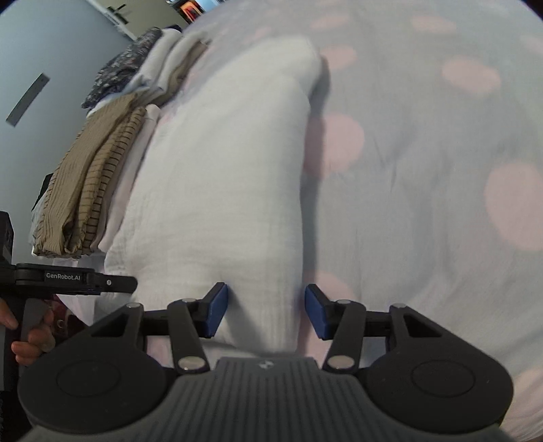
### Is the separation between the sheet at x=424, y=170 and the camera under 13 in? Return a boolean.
True

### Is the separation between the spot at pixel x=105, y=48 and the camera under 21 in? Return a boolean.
False

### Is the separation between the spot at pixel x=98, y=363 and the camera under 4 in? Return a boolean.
True

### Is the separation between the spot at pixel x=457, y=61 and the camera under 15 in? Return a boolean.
True

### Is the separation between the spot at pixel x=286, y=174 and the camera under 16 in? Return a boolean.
True

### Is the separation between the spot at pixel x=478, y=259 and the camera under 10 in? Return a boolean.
True

